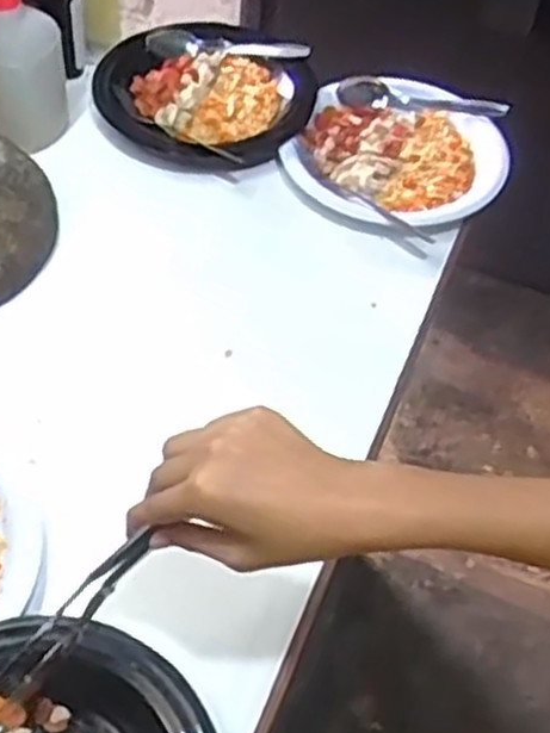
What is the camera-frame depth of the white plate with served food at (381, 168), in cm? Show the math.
Edges: (280, 158), (511, 158)
Real span parallel to the image plane: about 23.1 cm
Span in the image = 511 - 280 = 231 px
Focal length: about 920 px
Depth = focal length * real span / span in the image = 920 * 23.1 / 231 = 92.0 cm
